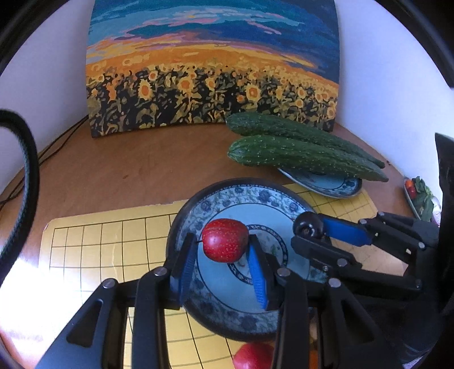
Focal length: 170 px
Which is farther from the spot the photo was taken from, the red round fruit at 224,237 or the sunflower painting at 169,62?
the sunflower painting
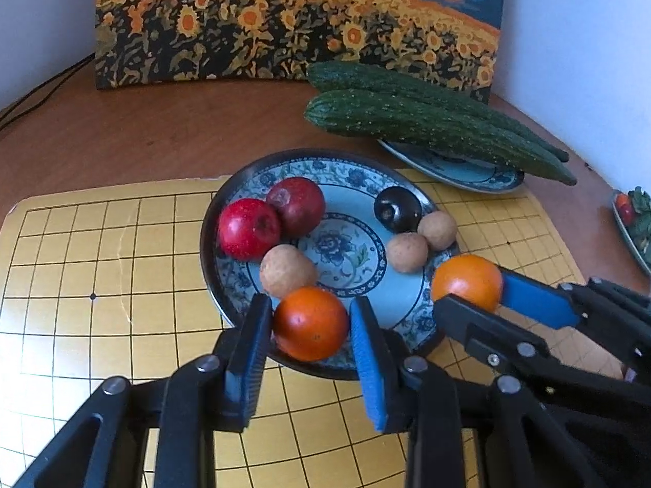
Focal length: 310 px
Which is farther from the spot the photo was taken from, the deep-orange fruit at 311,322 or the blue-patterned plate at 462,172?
the blue-patterned plate
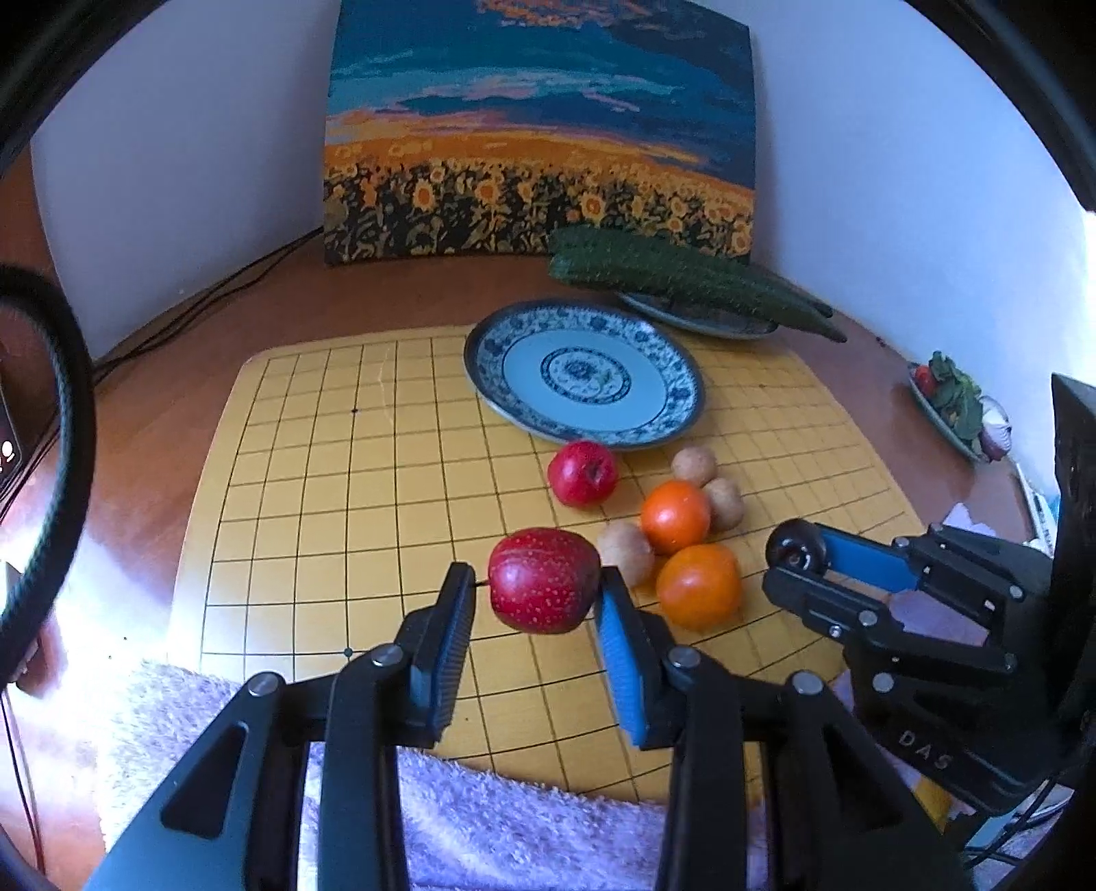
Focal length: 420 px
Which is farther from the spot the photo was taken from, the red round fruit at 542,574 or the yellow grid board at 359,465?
the yellow grid board
